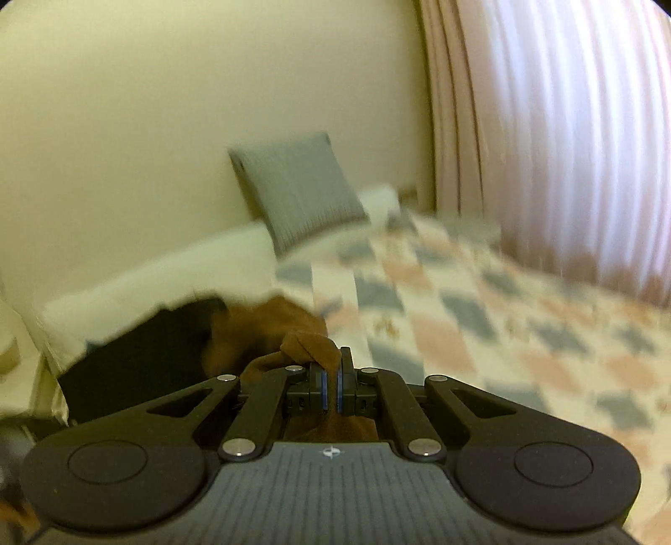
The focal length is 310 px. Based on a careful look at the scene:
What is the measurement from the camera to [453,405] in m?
0.073

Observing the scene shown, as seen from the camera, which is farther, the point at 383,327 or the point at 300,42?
the point at 300,42

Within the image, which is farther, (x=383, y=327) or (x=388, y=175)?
(x=388, y=175)

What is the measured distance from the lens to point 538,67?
0.965m

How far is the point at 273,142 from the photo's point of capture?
105.3 cm

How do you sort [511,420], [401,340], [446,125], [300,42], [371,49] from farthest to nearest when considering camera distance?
[446,125]
[371,49]
[300,42]
[401,340]
[511,420]

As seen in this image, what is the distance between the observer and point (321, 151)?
1.112 metres

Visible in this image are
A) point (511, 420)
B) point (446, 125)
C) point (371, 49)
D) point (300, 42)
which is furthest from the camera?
point (446, 125)

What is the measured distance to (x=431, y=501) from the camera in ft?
0.135

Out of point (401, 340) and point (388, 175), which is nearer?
point (401, 340)

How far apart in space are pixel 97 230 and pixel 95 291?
204 mm

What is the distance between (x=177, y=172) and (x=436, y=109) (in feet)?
4.523

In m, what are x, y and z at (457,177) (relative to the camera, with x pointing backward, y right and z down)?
(-1.617, 0.692, -0.620)

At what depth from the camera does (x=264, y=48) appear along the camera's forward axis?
904mm

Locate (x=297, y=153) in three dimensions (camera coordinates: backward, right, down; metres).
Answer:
(-1.045, -0.143, -0.473)

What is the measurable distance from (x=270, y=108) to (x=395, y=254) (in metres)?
0.713

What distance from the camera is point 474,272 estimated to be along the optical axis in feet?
2.906

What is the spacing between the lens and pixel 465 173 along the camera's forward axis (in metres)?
1.572

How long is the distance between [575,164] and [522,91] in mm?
438

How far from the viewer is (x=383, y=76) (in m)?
1.293

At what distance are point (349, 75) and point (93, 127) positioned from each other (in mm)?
1071

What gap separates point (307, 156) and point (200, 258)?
528mm

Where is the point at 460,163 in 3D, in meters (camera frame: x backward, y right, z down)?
(-1.562, 0.697, -0.687)
